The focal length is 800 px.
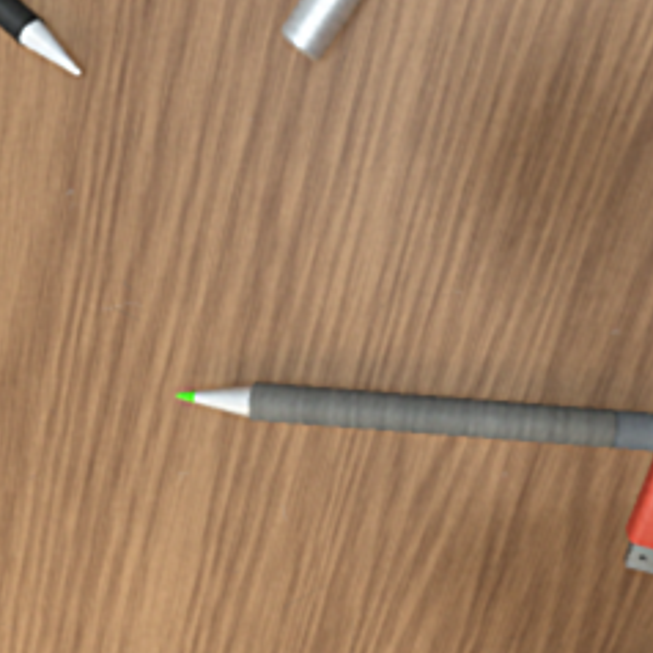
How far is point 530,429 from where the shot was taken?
0.230 meters

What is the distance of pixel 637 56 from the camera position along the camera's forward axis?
0.209 meters

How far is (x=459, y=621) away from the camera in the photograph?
0.866 ft

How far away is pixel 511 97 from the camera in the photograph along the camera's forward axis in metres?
0.218

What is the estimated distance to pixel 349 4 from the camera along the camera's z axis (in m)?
0.212

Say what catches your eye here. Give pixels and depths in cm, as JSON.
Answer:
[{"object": "marker", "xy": [437, 415], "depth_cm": 23.4}]
